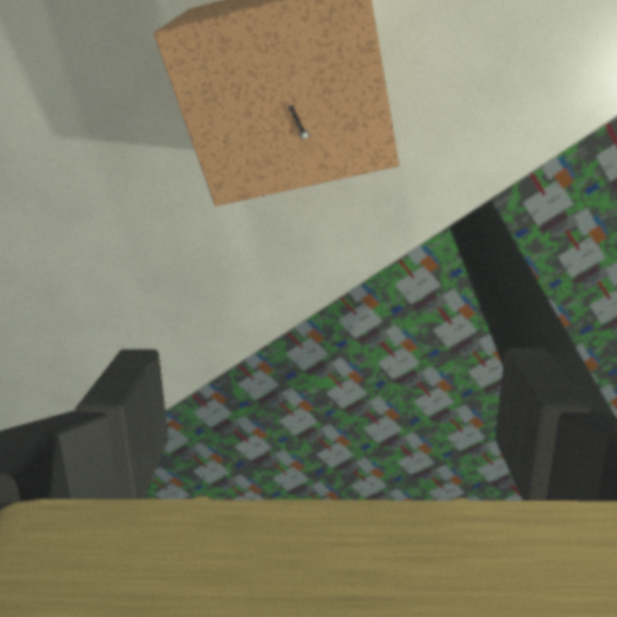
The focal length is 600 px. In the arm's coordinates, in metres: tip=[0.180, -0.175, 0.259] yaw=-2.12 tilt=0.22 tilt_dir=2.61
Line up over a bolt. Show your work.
Bolt: at (298, 123)
Spot straight below the gripper: (329, 115)
Error right in the picture ~ -0.016 m
Error up in the picture ~ -0.003 m
Picture right, in the arm's axes = (cos(yaw), sin(yaw)) = (cos(-2.12), sin(-2.12)) = (-0.522, -0.853)
Picture up, in the arm's axes = (-sin(yaw), cos(yaw)) = (0.853, -0.522)
Move = error right * picture right + error up * picture up = -0.016 * (-0.522, -0.853) + (-0.003) * (0.853, -0.522) = (0.006, 0.015) m
New position = tip + move = (0.180, -0.175) + (0.006, 0.015) = (0.186, -0.160) m
Length of the move = sqrt(0.006**2 + 0.015**2) = 0.016 m
Lined up before the move (within 0.02 m)? 0.016 < 0.02, so yes
